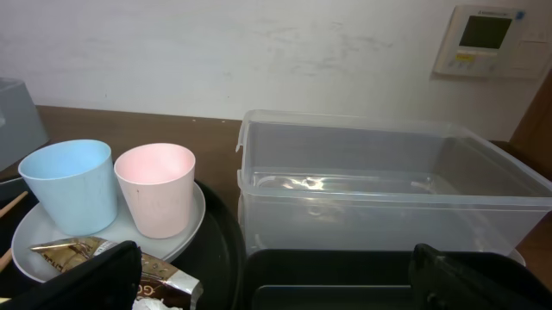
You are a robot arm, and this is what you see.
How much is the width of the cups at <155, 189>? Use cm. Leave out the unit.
6.3
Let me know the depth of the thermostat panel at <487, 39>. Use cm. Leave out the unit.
53.1
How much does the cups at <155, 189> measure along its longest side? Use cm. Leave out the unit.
9.9
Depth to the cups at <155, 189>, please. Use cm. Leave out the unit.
24.6
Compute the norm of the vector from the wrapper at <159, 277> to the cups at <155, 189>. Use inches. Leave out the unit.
2.9
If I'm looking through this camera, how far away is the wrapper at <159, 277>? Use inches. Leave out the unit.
8.2
